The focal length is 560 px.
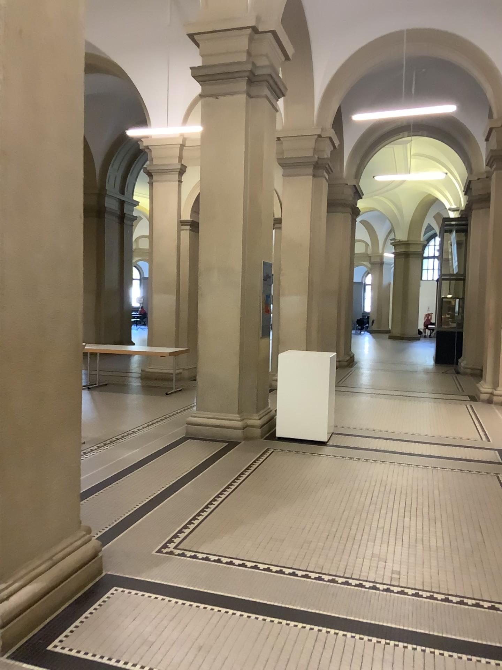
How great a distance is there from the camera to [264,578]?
316 cm

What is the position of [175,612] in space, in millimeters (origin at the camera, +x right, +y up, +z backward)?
(-377, -1436, -2803)

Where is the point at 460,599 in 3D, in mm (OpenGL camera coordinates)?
(1127, -1456, -2979)

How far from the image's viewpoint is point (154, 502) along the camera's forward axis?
4203 mm

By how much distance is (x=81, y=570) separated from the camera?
118 inches

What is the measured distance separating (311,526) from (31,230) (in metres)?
2.68

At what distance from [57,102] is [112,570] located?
8.42 ft

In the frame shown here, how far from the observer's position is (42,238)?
2.70 metres

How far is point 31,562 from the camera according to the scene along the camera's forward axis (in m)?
2.68

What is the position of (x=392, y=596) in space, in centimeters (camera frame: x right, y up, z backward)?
(77, -145, -299)

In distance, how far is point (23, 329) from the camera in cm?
261

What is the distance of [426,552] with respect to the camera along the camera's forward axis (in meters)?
3.54

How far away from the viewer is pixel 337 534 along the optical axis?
3777 mm

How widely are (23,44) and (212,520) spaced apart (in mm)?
3094

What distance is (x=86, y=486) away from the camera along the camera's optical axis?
4426 mm
